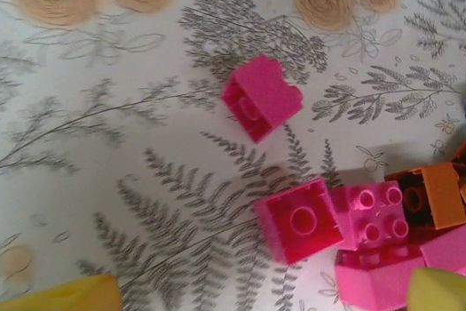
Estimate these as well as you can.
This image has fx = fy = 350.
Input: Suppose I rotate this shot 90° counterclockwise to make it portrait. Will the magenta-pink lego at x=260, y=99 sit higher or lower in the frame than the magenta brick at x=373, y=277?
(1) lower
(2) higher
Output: 1
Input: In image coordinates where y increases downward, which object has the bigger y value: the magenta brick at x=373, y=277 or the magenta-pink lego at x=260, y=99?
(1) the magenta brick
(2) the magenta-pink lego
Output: 1
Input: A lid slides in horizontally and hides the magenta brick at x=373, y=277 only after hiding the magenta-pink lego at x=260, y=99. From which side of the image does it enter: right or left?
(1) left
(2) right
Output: 1
